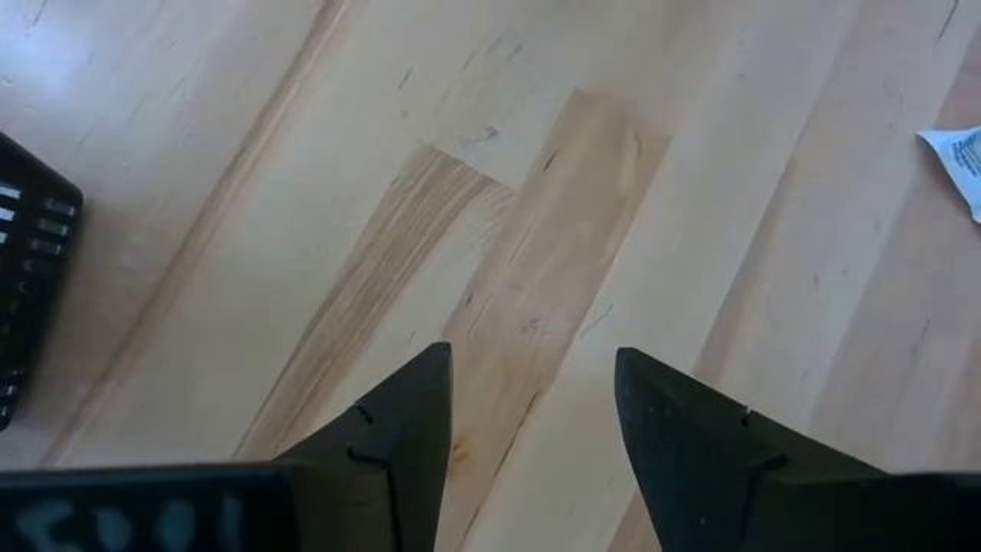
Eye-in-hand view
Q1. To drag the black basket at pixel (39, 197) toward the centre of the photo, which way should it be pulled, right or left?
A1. Right

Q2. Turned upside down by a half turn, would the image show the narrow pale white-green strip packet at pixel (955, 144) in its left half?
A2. Yes

